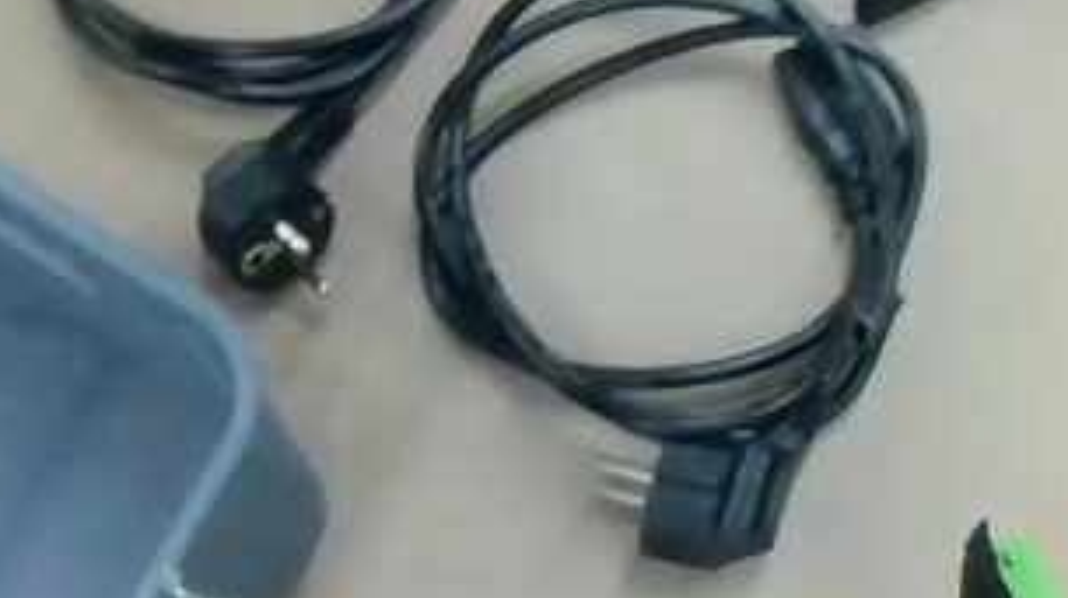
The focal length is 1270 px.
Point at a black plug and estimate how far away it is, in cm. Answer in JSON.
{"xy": [716, 494], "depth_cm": 33.8}
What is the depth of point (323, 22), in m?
0.414
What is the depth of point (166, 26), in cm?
41.2
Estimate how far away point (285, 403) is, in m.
0.373
